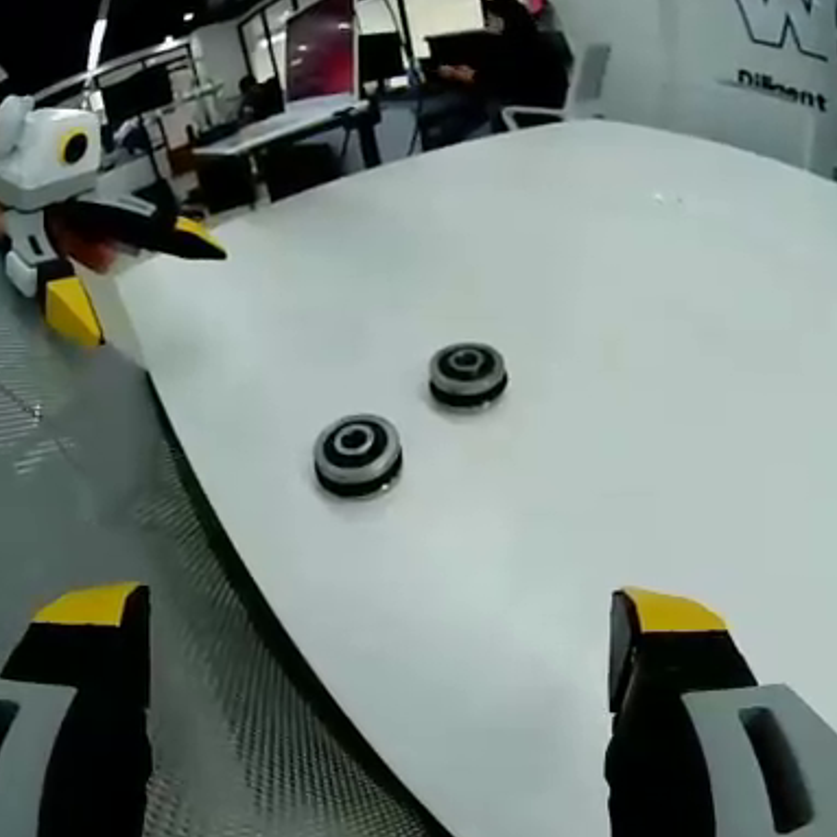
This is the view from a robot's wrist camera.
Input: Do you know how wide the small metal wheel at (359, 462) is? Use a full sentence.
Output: To fit around the small metal wheel at (359, 462), the fingers should spread 4.1 cm.
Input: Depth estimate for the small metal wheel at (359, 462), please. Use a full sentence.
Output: In this image, the depth of the small metal wheel at (359, 462) is roughly 20.8 cm.
